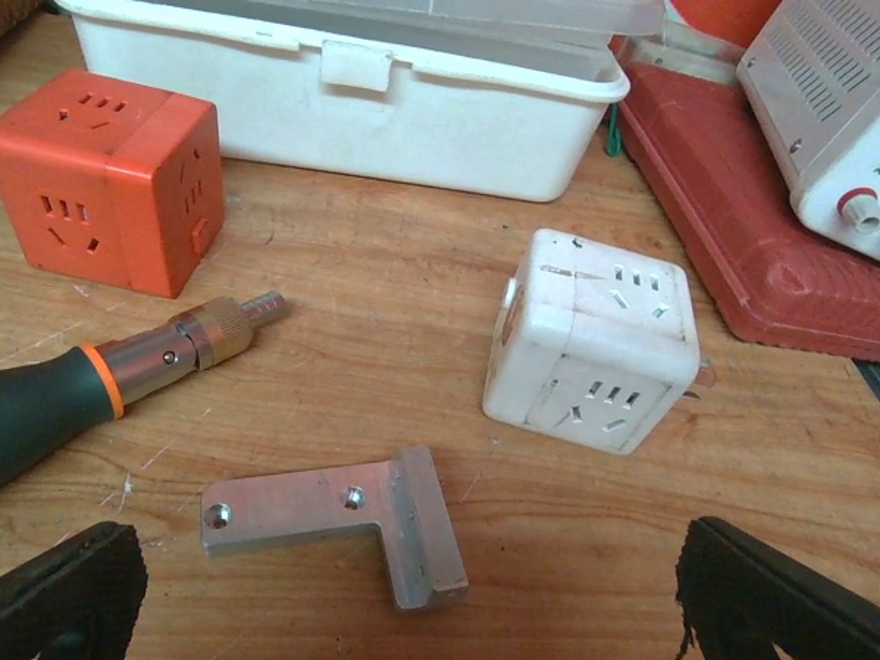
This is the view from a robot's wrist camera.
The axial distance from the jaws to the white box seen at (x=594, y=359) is 0.089m.
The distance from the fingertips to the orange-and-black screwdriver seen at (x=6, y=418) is 0.126m.
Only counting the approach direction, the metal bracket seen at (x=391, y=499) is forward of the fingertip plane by 0.068m.
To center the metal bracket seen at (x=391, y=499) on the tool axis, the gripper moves 0.006m left and 0.049m down.
